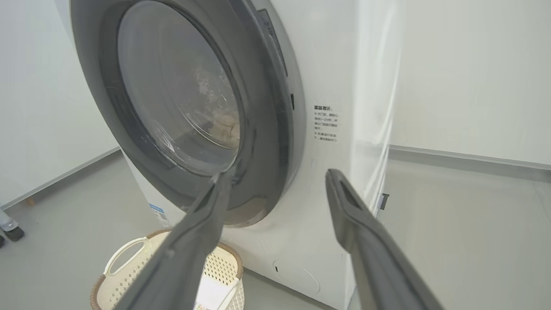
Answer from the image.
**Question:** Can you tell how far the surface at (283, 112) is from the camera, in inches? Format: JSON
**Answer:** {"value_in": 11.0}

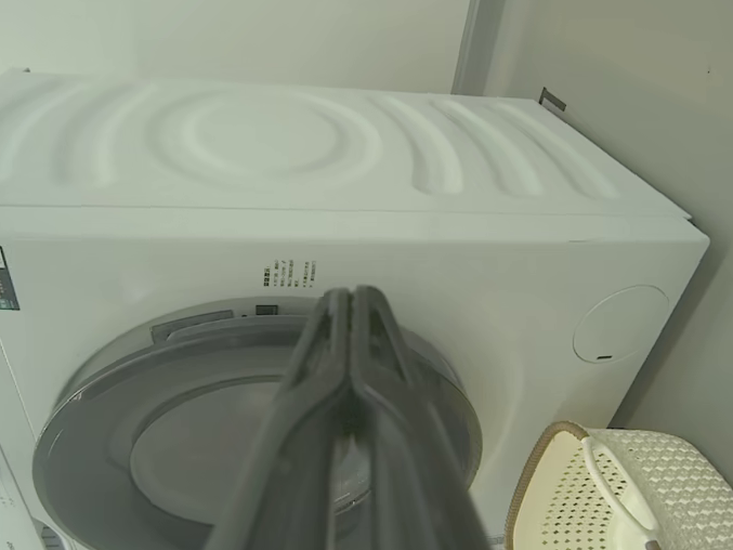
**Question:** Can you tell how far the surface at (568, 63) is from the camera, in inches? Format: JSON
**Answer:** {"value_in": 32.3}

